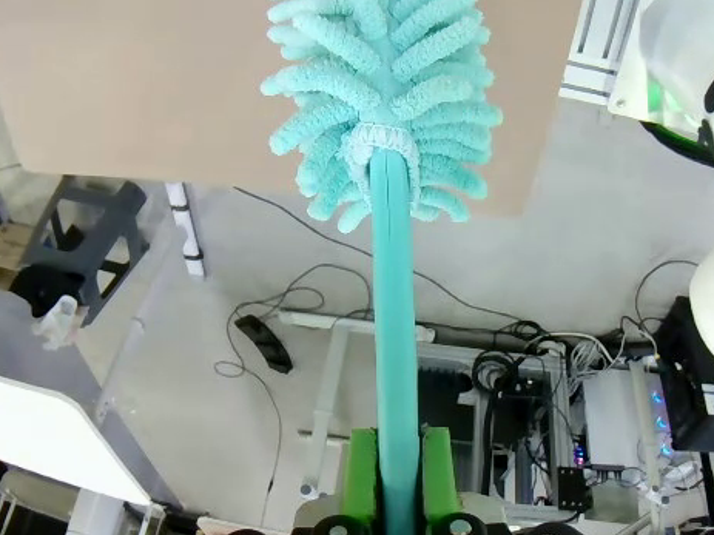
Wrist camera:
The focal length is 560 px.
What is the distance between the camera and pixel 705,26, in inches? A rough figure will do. approx. 16in
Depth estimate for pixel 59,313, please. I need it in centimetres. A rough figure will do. approx. 150cm
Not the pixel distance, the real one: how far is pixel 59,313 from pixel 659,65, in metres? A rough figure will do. approx. 1.59m
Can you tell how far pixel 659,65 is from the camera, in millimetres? approx. 503mm
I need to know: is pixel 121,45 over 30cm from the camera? yes
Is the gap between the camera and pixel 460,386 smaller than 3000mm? yes
